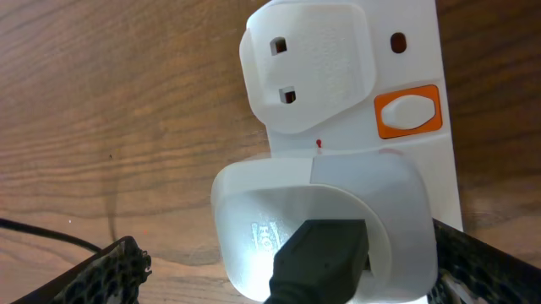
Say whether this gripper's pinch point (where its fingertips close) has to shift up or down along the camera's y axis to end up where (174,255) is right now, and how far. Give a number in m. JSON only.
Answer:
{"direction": "down", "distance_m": 0.035}

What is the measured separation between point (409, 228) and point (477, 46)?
79 mm

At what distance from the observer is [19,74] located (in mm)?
212

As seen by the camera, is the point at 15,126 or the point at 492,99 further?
the point at 15,126

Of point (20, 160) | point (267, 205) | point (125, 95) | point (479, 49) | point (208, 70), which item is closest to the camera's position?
point (267, 205)

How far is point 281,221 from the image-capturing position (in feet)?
0.262

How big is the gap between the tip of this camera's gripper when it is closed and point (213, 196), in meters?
0.027

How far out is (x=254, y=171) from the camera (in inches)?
3.38

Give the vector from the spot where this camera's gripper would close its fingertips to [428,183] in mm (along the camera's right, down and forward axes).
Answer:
(56, -23, 1)

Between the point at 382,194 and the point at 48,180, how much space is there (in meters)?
0.259

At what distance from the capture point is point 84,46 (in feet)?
0.589

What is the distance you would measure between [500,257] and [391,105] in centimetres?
5.1

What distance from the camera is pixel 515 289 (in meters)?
0.059

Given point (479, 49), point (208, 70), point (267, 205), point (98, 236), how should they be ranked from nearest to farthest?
point (267, 205) → point (479, 49) → point (208, 70) → point (98, 236)

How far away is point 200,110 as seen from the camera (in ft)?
0.507

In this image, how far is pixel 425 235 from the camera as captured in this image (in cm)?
7.0

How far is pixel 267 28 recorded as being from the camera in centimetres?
10.2

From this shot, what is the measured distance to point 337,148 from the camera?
10.3cm

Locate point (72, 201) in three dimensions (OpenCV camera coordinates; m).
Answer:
(-0.155, 0.040, 0.216)

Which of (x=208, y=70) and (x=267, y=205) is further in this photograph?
(x=208, y=70)

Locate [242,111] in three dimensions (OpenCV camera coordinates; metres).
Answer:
(-0.014, -0.020, 0.145)

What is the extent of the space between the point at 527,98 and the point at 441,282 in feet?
0.244

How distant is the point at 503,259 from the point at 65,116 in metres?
0.251

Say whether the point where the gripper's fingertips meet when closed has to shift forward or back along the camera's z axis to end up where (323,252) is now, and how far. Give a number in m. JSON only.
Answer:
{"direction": "back", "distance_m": 0.039}

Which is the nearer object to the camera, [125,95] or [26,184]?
[125,95]

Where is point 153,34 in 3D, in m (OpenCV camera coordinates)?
(-0.066, -0.067, 0.158)

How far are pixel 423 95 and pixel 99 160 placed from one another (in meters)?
0.203
